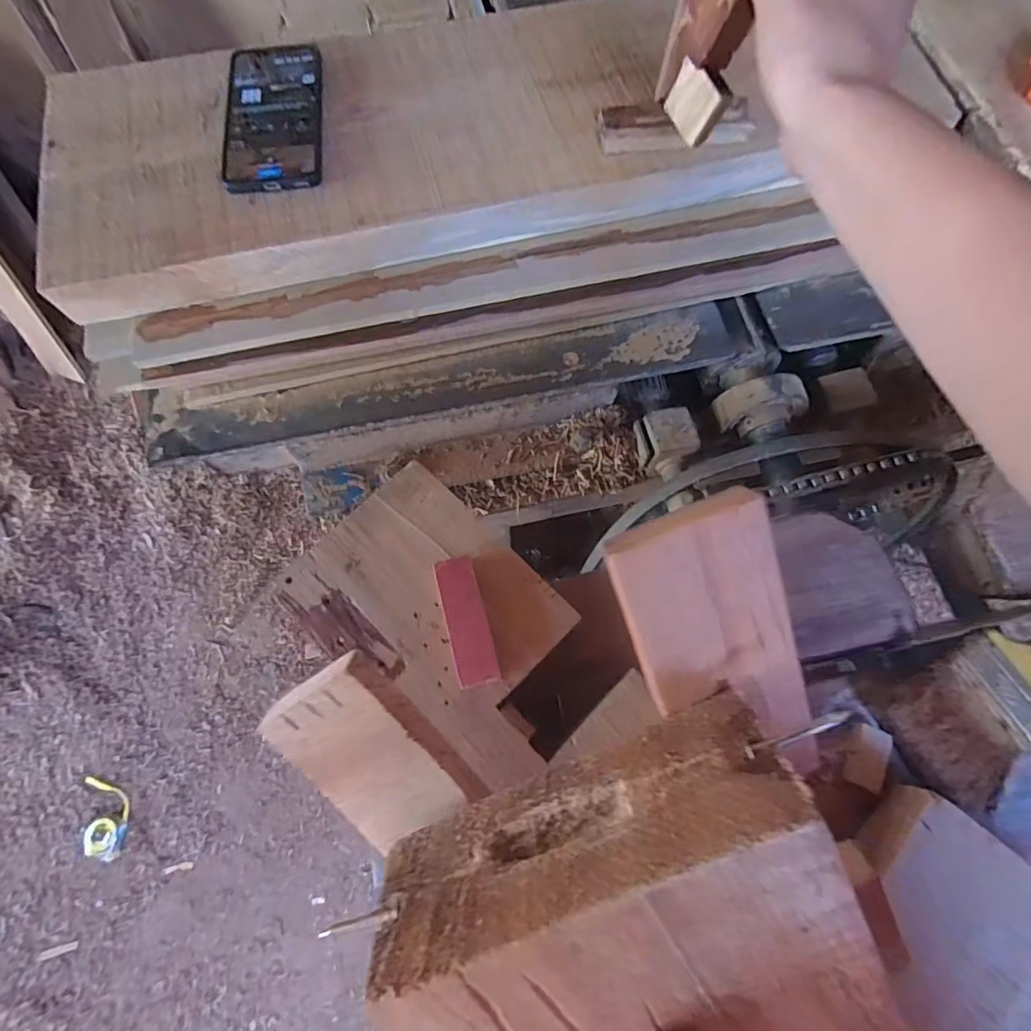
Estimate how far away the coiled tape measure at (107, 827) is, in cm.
106.1
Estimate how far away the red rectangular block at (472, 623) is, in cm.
30.0
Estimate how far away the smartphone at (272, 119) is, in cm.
46.2
